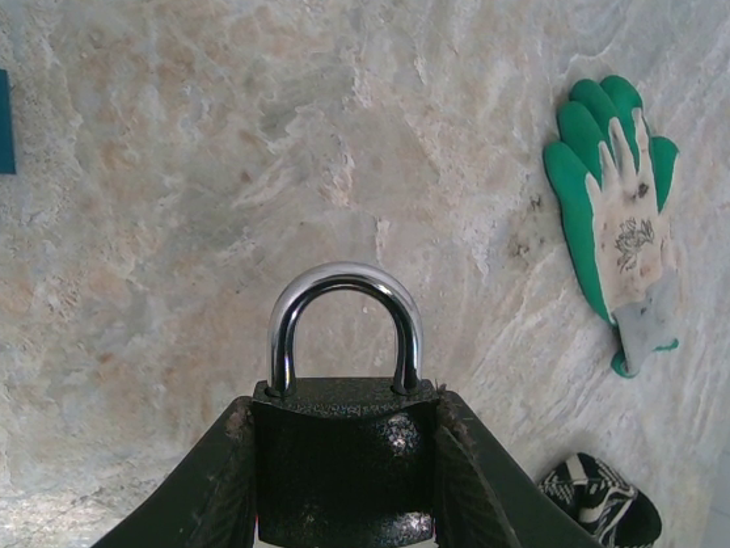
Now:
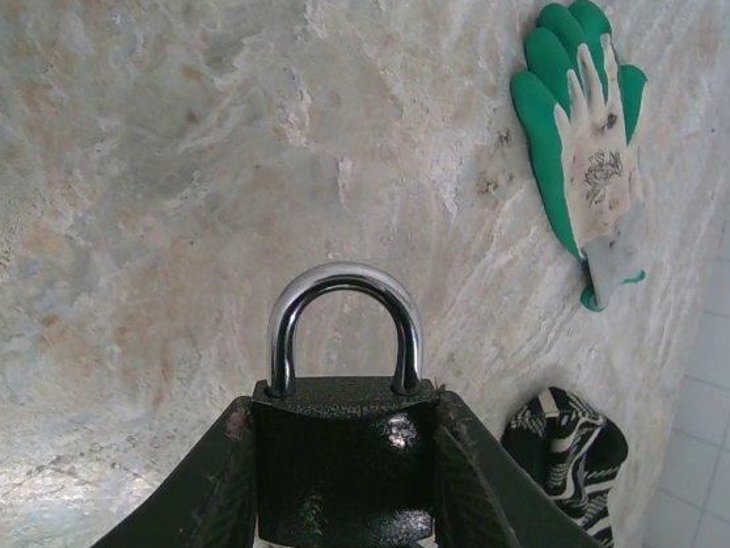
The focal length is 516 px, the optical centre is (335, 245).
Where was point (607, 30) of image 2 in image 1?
[638, 105]
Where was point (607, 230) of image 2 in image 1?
[638, 296]
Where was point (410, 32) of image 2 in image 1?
[449, 103]
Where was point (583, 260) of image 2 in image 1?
[614, 325]
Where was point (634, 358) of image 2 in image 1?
[668, 429]
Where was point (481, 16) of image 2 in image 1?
[516, 89]
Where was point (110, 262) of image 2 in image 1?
[163, 307]
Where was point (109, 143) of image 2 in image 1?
[171, 198]
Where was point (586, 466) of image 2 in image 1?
[617, 540]
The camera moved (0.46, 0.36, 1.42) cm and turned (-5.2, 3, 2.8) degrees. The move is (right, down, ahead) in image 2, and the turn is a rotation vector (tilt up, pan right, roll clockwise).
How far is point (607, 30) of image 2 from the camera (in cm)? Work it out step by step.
Match in image 1: (638, 105)
Lens distortion: small
With the camera's turn undone = (638, 105) rotated by (5.2, -3, -2.8) degrees = (603, 44)
Shift in y = 44 − 30 = 14 px
Pixels from centre = 44 − 245 = -201 px
Depth = (focal length × move down − pixels from centre × move ahead) / shift = (516 × 0.36 − (-201) × 1.42) / 14 = (185.76 − (-285.42)) / 14 = 471.18 / 14 = 33.7 cm
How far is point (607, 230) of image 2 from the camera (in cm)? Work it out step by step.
Match in image 1: (638, 296)
Lens distortion: small
With the camera's turn undone = (638, 296) rotated by (5.2, -3, -2.8) degrees = (603, 235)
Shift in y = 235 − 230 = 5 px, too small to triangulate
Estimated depth ≈ 36.4 cm
